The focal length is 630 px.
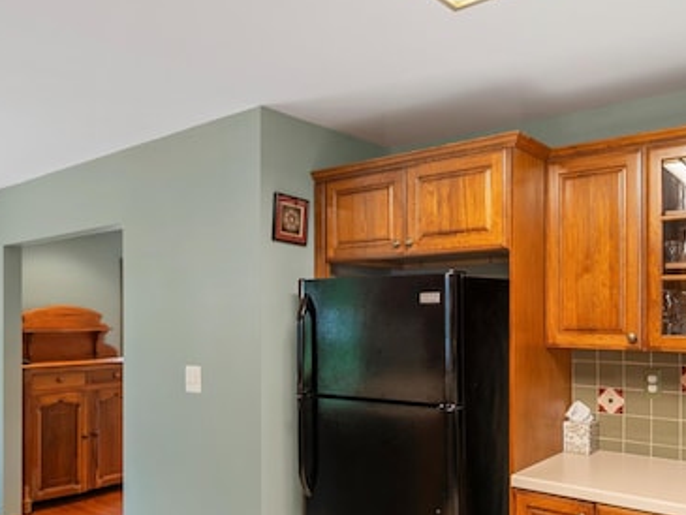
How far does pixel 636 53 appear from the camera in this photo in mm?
2216

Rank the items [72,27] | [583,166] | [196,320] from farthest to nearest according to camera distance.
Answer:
[196,320]
[583,166]
[72,27]

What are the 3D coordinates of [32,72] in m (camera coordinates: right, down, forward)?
(-1.14, -0.68, 2.45)

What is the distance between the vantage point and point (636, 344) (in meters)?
2.33

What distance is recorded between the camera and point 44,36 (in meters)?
2.14

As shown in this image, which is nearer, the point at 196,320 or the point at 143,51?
the point at 143,51

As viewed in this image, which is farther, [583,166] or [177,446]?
[177,446]

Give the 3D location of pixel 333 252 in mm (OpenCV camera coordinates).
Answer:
(-41, -15, 2935)

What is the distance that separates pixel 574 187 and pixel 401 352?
0.97 metres

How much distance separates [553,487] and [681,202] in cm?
114

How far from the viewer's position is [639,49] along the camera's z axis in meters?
2.18

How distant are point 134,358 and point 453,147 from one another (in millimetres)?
1940

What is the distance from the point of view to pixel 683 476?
2.22 metres

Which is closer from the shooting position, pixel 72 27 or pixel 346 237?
pixel 72 27

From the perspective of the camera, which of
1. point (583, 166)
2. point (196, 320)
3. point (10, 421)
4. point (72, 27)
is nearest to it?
point (72, 27)

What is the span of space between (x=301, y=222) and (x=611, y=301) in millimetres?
1372

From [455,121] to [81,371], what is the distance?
361 centimetres

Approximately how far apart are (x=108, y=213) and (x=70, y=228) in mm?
413

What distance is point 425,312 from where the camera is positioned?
7.74 feet

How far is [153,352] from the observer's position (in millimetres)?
3169

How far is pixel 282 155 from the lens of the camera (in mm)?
2869

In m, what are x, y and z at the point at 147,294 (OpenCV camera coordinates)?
(-0.98, 0.19, 3.22)

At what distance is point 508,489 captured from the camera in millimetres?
2505
